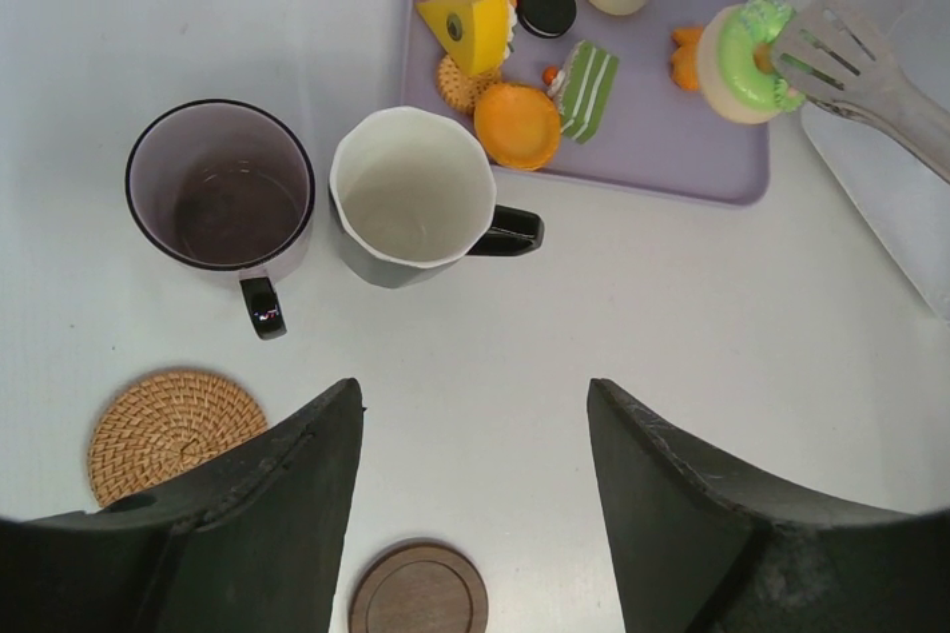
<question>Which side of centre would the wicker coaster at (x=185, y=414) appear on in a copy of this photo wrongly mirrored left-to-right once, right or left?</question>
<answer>right</answer>
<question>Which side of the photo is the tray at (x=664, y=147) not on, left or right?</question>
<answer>left</answer>
